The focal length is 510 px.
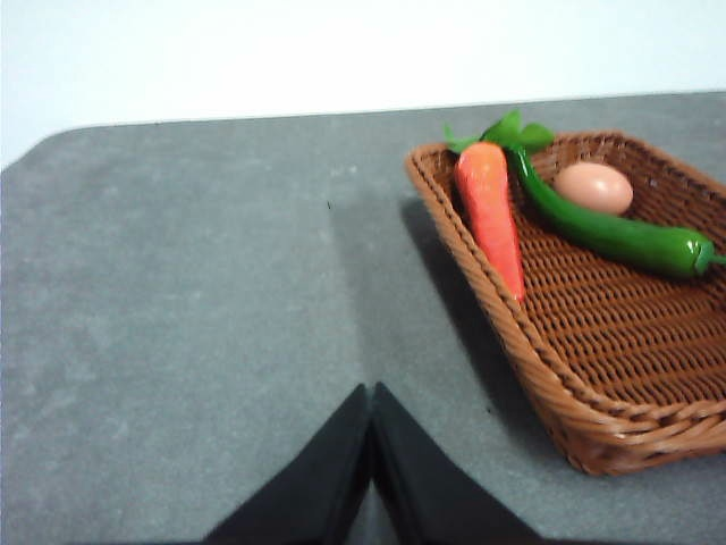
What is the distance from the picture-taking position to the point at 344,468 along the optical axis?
0.08 meters

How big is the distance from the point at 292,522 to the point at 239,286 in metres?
0.32

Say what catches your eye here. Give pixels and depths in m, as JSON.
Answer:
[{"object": "long green pepper", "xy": [613, 234], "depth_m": 0.355}, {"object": "pale egg", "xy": [593, 186], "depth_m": 0.395}, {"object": "carrot", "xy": [491, 210], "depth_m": 0.359}]

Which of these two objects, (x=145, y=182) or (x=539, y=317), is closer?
(x=539, y=317)

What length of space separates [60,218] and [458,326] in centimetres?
38.1

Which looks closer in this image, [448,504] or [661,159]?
[448,504]

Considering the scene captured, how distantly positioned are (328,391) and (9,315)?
23.7 cm

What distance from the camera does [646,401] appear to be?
26.0 cm

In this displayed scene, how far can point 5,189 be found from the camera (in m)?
0.54

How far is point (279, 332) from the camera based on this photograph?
0.33 meters

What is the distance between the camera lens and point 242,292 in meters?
0.37

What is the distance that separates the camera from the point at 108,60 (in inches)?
25.86

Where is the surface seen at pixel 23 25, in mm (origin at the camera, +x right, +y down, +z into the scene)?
(-423, -301, 622)

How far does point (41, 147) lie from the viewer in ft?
2.11

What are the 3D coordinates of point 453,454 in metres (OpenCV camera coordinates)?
(0.040, 0.088, 0.251)

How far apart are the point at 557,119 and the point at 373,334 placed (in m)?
0.49

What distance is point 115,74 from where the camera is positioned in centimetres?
66.7

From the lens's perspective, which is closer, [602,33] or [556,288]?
[556,288]
